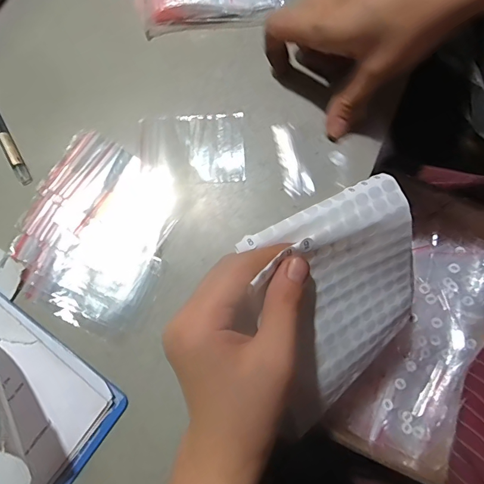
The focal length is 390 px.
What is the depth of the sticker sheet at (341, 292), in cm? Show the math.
Opposite edges: (246, 235), (297, 438)
Physical span ≈ 14.9 cm
Span in pixels = √((297 − 246)² + (438 − 235)²) = 209 px
Distance = focal length × physical span / span in pixels = 390 × 14.9 / 209 = 27.8 cm
